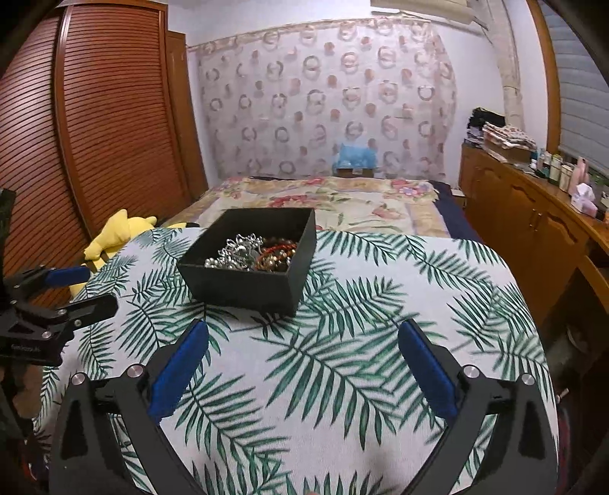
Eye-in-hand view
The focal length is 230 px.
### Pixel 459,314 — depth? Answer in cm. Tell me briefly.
The camera is 20 cm from pixel 459,314.

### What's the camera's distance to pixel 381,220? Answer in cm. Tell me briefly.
Looks like 94 cm.

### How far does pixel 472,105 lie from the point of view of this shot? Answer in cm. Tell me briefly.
Around 130 cm.

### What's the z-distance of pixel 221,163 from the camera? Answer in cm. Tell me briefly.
The depth is 216 cm.

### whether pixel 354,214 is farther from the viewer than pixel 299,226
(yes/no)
Yes.

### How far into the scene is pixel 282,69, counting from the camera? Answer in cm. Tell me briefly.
It's 153 cm away.

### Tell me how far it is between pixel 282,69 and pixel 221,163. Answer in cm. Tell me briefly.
That's roughly 112 cm.

